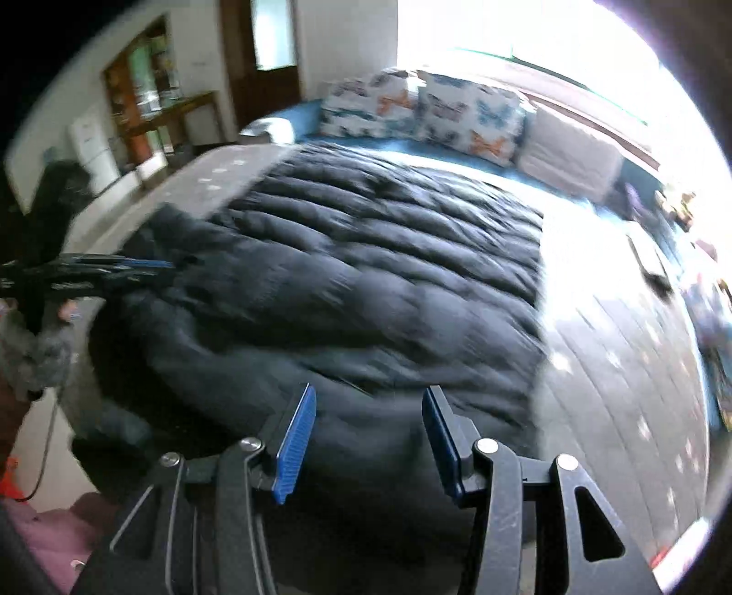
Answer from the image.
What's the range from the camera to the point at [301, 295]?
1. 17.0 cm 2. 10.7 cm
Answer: 1. 17.0 cm
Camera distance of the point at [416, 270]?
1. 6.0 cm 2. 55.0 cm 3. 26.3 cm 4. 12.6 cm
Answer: 3. 26.3 cm
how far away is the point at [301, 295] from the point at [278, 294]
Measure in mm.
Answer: 15 mm.
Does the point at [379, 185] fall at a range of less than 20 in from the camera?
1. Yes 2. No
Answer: 1. Yes
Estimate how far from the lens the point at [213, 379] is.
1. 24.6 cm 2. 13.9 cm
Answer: 2. 13.9 cm
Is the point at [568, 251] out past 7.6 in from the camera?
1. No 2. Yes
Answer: 2. Yes
